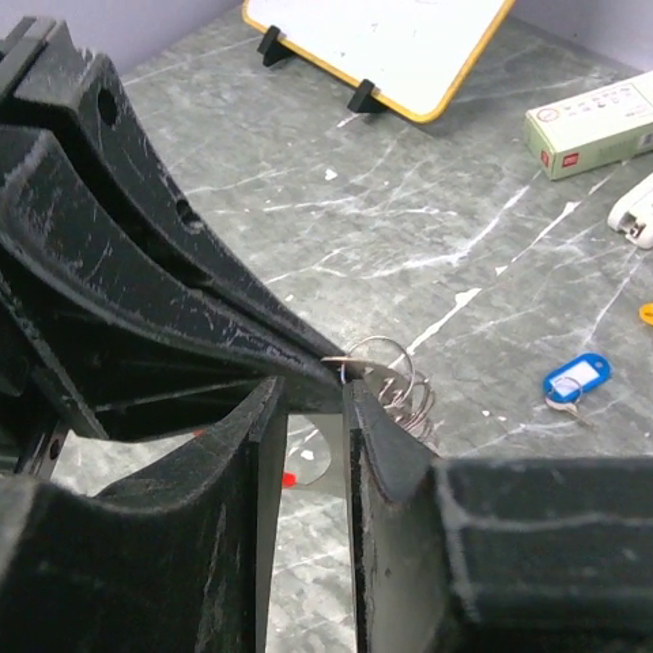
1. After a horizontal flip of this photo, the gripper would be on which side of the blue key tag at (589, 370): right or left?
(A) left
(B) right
B
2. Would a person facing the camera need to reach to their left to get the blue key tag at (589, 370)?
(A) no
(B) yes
B
